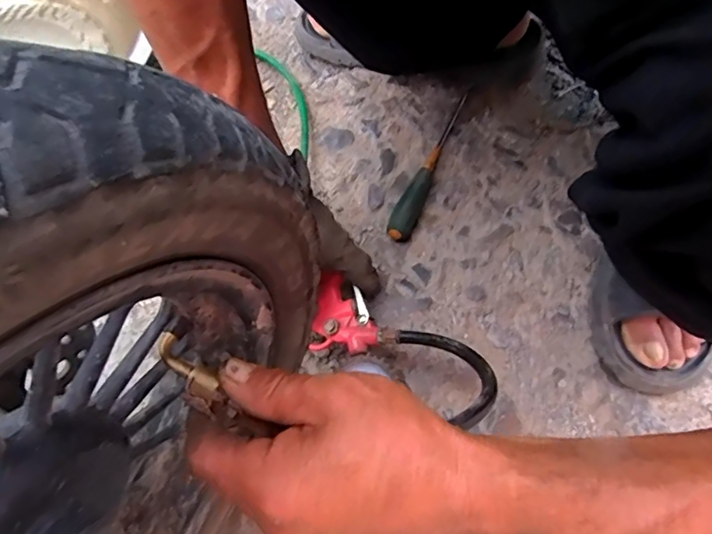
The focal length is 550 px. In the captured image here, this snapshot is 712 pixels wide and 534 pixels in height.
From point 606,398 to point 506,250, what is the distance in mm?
167

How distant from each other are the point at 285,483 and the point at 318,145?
44.5 cm

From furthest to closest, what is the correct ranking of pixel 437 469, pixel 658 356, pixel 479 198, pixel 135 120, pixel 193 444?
1. pixel 479 198
2. pixel 658 356
3. pixel 193 444
4. pixel 437 469
5. pixel 135 120

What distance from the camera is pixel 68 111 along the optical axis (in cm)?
14.2

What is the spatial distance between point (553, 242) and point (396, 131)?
0.680 feet

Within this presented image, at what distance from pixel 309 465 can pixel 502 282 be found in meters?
0.356

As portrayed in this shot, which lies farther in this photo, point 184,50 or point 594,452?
point 184,50

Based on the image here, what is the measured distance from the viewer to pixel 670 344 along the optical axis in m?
0.469

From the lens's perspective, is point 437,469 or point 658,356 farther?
point 658,356

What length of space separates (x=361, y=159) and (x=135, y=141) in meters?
0.457

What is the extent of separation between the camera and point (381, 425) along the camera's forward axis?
0.761 ft

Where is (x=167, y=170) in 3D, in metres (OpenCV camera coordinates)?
(-0.054, -0.028, 0.162)

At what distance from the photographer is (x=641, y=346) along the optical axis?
47.7cm

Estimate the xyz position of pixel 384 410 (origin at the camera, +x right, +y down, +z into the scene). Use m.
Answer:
(0.013, 0.062, 0.237)

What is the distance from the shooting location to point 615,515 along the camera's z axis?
0.714ft

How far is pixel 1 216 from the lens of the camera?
0.121 meters

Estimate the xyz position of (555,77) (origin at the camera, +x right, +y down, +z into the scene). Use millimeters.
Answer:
(248, -234, 671)

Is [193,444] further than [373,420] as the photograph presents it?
Yes

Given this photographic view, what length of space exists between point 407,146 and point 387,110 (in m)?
0.053

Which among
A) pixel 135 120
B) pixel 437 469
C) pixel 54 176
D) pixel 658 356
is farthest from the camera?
pixel 658 356

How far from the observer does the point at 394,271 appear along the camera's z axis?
537 mm

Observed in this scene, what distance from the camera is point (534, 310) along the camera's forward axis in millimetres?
527

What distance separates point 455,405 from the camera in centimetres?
48.5
